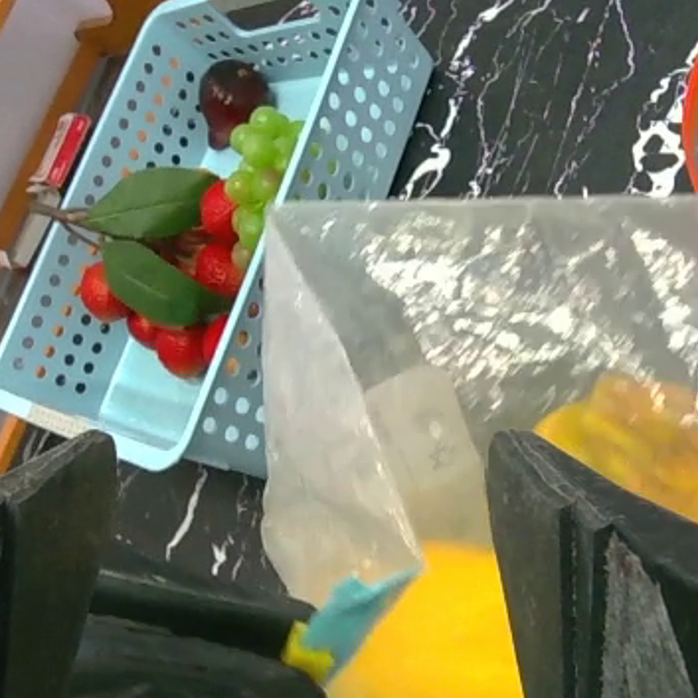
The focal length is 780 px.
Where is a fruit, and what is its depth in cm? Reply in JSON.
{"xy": [97, 299], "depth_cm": 47.0}
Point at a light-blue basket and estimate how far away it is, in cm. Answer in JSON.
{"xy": [349, 68], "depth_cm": 40.3}
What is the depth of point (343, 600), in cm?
17.0
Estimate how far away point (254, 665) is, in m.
0.162
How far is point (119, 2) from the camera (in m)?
0.630
